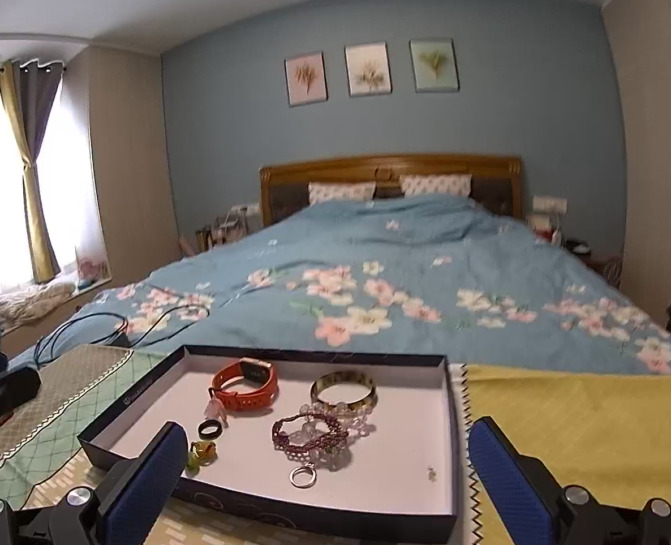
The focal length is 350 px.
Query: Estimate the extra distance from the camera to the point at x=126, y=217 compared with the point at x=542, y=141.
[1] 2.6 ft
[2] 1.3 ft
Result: 2
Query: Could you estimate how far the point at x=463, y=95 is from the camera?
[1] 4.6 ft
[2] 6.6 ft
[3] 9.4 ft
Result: 2
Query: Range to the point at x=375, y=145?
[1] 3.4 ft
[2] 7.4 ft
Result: 2
